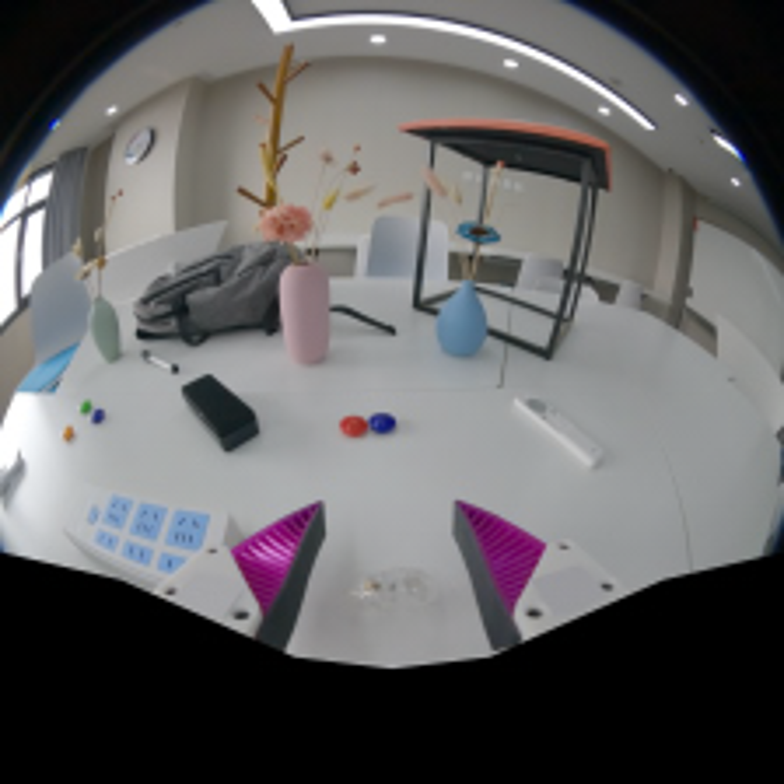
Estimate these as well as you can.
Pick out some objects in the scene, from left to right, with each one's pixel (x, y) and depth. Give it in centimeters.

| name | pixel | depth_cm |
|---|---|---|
| black rectangular case | [222, 411] | 30.8 |
| gray backpack | [239, 285] | 51.1 |
| pink vase | [302, 288] | 40.3 |
| red ball | [351, 425] | 33.9 |
| blue ball | [383, 421] | 34.7 |
| blue vase | [463, 316] | 48.6 |
| white remote control | [537, 411] | 37.9 |

